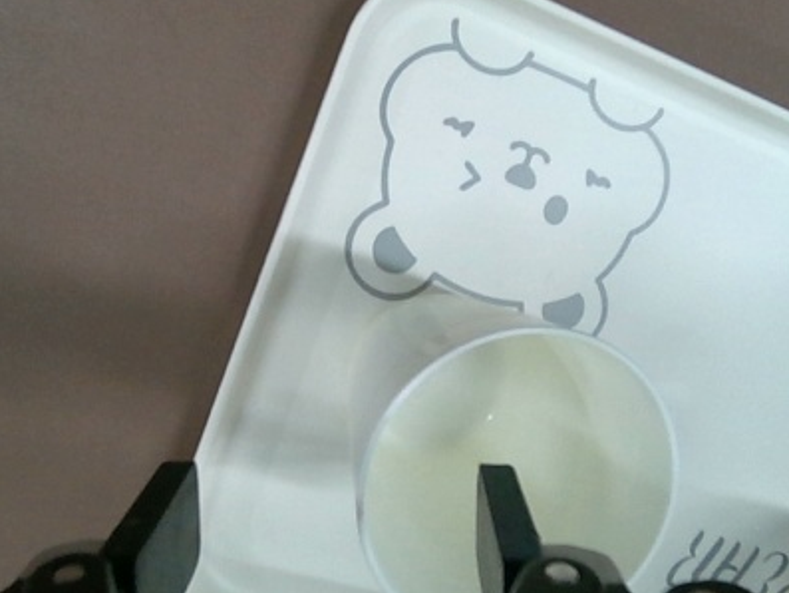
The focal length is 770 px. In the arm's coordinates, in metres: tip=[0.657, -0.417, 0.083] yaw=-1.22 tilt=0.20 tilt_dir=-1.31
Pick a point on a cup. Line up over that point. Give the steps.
Cup: at (537, 444)
Spot straight below the gripper: (300, 407)
Offset right in the image ≈ 0.073 m
Offset up in the image ≈ -0.014 m
Image right, in the arm's axes = (cos(yaw), sin(yaw)) = (cos(-1.22), sin(-1.22)) = (0.344, -0.939)
Image up, in the arm's axes = (-sin(yaw), cos(yaw)) = (0.939, 0.344)
Move = offset right × image right + offset up × image up = 0.073 × (0.344, -0.939) + (-0.014) × (0.939, 0.344) = (0.012, -0.073) m
Target = tip + move = (0.657, -0.417) + (0.012, -0.073) = (0.669, -0.490) m
Distance to move = √(0.012² + (-0.073)²) = 0.074 m
Lined up already (within 0.02 m)? 0.074 ≥ 0.02, so no
